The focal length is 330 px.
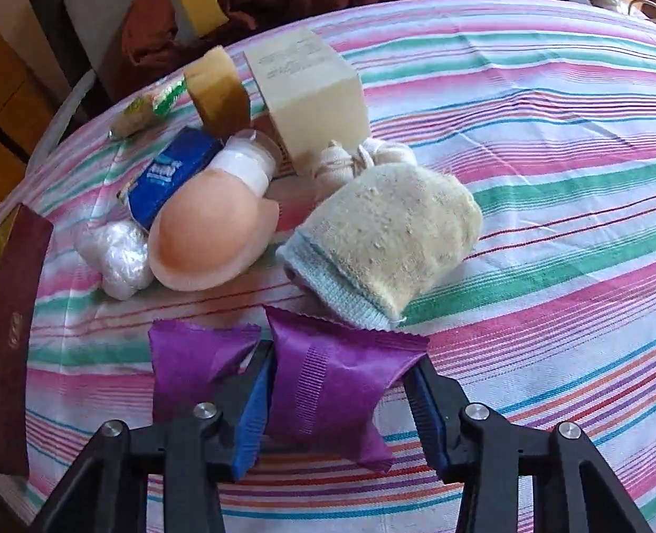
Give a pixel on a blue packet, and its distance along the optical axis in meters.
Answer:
(170, 169), 0.180 meters

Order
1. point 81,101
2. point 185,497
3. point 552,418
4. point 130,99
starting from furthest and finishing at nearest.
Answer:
1. point 81,101
2. point 130,99
3. point 552,418
4. point 185,497

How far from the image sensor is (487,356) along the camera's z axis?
4.70 inches

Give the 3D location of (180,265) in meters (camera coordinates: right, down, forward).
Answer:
(-0.071, 0.000, 0.145)

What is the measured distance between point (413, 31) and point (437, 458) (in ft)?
1.049

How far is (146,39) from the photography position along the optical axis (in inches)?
20.62

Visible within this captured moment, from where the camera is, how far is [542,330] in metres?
0.117

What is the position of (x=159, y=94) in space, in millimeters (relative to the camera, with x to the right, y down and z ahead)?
(-158, -159, 241)

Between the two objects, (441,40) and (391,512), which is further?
(441,40)

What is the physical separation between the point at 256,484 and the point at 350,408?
6.8 centimetres

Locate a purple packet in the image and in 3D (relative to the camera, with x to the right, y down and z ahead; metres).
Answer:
(336, 386), at (0.003, 0.036, 0.095)

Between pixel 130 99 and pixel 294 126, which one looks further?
pixel 130 99

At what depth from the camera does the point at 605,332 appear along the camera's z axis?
0.343ft

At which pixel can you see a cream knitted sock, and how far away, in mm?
[389,243], 110 mm

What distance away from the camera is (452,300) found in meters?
0.134

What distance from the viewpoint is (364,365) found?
9.5 cm

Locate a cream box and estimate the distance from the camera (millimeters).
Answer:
(310, 90), 144 millimeters

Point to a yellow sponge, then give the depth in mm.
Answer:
(218, 90), 176 mm

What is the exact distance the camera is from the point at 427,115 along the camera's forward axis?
18.7 centimetres

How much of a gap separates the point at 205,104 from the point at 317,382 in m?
0.179

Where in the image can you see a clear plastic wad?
[115,259]

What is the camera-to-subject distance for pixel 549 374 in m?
0.107

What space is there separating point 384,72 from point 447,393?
0.229m
